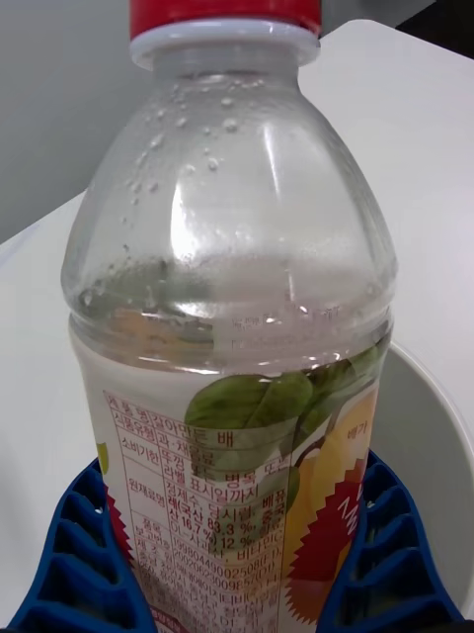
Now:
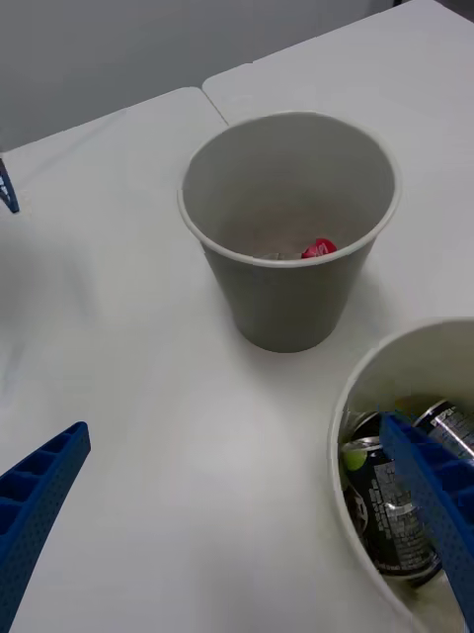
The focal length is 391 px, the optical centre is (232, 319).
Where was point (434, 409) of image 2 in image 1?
out of view
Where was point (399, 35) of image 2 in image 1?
[341, 70]
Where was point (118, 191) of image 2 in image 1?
[45, 352]
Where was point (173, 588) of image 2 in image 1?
out of view
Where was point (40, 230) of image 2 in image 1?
out of view
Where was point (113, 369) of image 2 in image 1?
out of view
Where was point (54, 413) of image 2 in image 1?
out of view
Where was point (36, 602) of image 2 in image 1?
out of view
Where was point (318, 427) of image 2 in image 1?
out of view
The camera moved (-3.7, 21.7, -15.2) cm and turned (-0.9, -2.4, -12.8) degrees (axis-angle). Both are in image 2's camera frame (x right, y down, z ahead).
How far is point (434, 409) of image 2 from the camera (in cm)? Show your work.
Match in image 1: out of view, so can't triangulate
Depth ≈ 35.5 cm
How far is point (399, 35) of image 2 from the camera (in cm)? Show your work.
Match in image 1: (341, 70)
Lens distortion: too large to triangulate
Depth ≈ 87.5 cm
